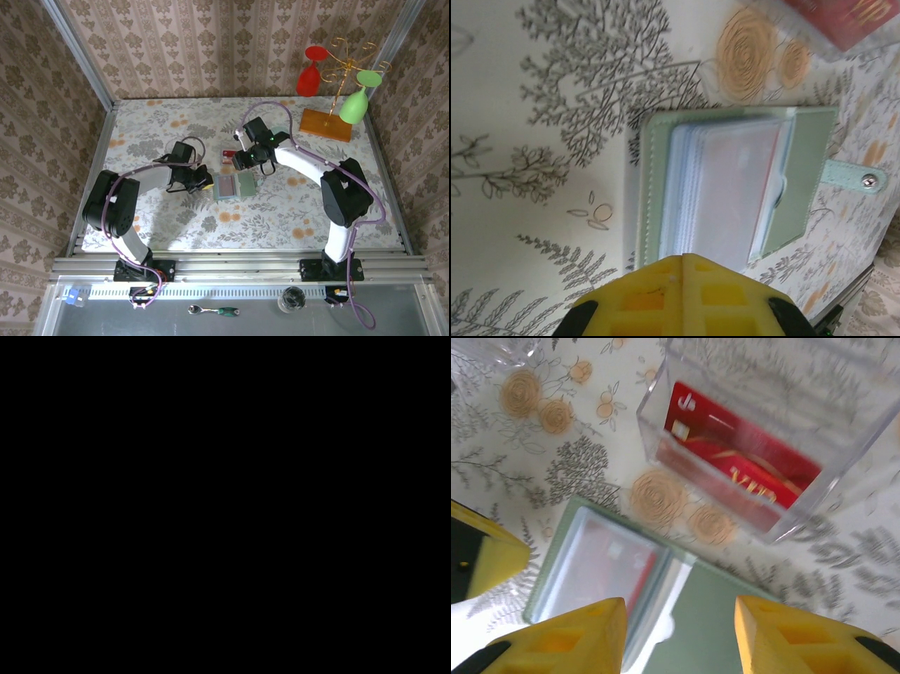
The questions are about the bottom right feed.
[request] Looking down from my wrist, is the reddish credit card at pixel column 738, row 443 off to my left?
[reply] no
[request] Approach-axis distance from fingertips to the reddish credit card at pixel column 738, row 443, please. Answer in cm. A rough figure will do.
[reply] Roughly 7 centimetres ahead of the tips.
